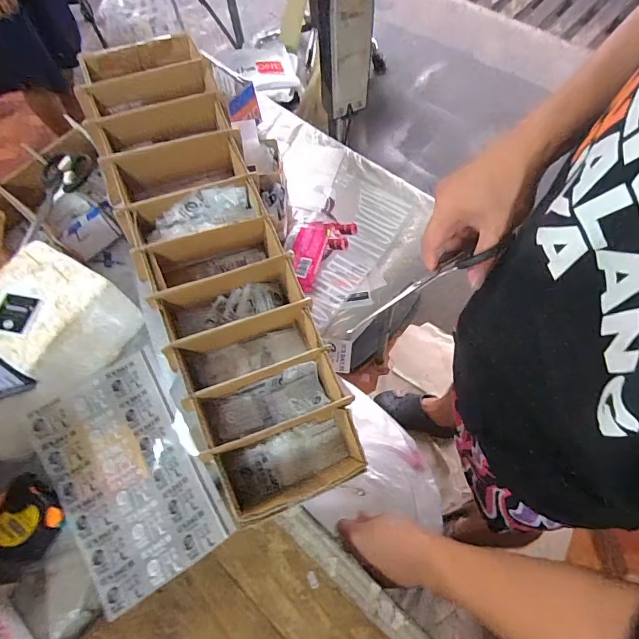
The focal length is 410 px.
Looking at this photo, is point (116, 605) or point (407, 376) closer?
point (116, 605)

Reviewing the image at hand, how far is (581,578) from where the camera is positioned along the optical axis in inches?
12.82

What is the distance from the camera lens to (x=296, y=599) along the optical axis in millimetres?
449

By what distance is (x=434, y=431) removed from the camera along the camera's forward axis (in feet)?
3.892

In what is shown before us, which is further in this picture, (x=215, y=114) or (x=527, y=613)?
(x=215, y=114)

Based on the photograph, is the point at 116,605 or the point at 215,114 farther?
the point at 215,114

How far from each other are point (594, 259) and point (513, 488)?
0.346m

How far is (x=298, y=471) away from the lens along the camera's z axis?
488 mm

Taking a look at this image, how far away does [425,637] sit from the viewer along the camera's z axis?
43.5 cm

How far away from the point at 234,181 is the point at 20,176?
37.7cm

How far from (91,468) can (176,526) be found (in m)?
0.128

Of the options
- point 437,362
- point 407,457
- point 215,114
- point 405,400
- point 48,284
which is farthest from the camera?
point 437,362

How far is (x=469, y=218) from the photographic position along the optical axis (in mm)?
383

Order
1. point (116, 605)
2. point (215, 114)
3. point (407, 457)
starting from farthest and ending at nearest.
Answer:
point (407, 457) > point (215, 114) > point (116, 605)

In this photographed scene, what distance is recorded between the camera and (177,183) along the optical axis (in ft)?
1.958

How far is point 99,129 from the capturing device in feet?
1.723

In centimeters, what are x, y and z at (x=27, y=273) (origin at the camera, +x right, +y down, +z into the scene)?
(-35.3, -5.6, 49.6)

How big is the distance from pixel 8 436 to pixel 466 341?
53.4cm

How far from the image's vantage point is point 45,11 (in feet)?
4.384

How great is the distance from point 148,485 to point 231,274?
0.267 meters

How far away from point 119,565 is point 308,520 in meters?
0.213

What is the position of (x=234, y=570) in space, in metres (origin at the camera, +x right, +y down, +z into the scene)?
(-0.096, 0.286, 0.462)

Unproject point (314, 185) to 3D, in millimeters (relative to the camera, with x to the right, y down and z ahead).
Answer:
(-9, -225, 688)
